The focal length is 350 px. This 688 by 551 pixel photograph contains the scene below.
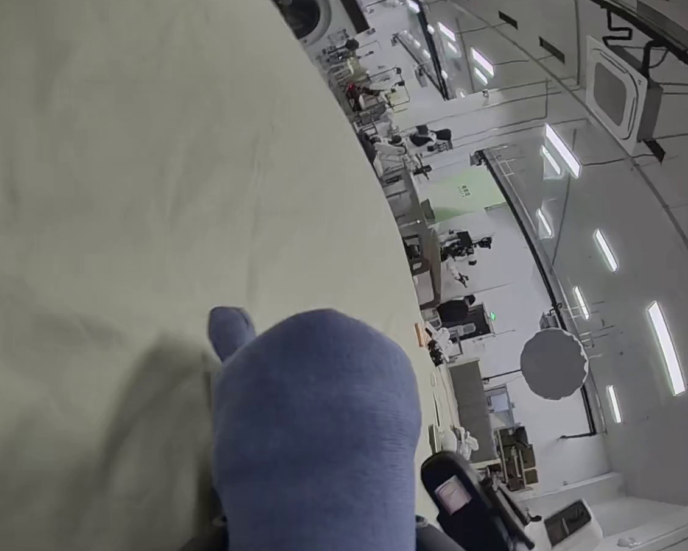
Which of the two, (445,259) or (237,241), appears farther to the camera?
(445,259)

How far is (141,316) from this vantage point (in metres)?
0.130

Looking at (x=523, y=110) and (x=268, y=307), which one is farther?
(x=523, y=110)

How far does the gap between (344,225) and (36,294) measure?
1.530ft

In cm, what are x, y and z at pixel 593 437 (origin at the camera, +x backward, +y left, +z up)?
(-664.3, -650.1, -371.5)

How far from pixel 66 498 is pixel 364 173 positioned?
40.19 inches

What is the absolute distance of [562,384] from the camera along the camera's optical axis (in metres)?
3.149

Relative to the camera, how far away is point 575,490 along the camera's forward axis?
617.7 centimetres

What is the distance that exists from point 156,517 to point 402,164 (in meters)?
5.924

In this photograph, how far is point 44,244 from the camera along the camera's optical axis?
0.094 m

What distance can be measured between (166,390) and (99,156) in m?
0.113

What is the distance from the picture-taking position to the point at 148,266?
0.470 feet

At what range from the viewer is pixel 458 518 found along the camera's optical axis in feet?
0.627

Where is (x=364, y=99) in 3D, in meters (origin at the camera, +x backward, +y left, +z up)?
(-7.763, -0.512, 4.279)

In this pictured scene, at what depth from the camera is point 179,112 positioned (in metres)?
0.203

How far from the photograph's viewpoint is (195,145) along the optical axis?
0.211 m

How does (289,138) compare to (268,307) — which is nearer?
(268,307)

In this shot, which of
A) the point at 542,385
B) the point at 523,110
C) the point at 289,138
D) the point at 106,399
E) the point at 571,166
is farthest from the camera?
the point at 523,110

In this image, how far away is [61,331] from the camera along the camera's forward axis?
9.2cm

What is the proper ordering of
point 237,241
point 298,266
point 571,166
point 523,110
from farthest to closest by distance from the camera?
point 523,110
point 571,166
point 298,266
point 237,241

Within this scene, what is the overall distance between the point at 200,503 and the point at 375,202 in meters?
0.946

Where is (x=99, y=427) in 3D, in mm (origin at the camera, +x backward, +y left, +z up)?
(-92, 86, -49)

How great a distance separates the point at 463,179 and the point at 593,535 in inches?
255.56
